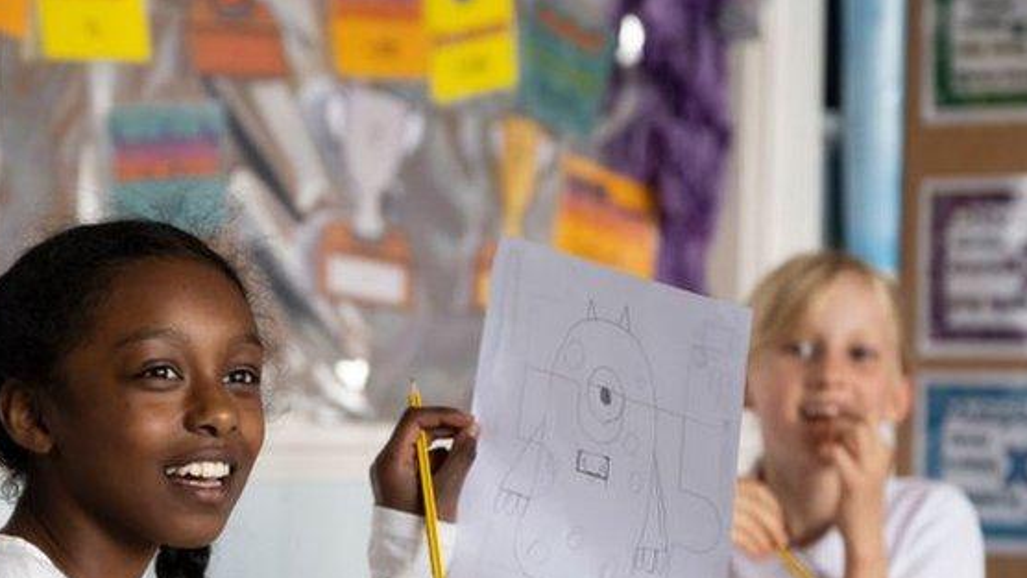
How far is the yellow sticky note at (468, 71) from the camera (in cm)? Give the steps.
Endpoints: (428, 76), (518, 57)
True span: about 12.3 cm
Span in pixels = sqrt((518 - 428)^2 + (76 - 57)^2) = 92 px
Focal length: about 2540 px
Distance = focal length * true span / span in pixels = 2540 * 12.3 / 92 = 339.6 cm
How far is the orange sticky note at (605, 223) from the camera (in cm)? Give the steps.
Endpoints: (563, 156), (653, 276)
True span: about 21.4 cm
Span in pixels = sqrt((653 - 563)^2 + (276 - 156)^2) = 150 px
Distance = focal length * true span / span in pixels = 2540 * 21.4 / 150 = 362.4 cm
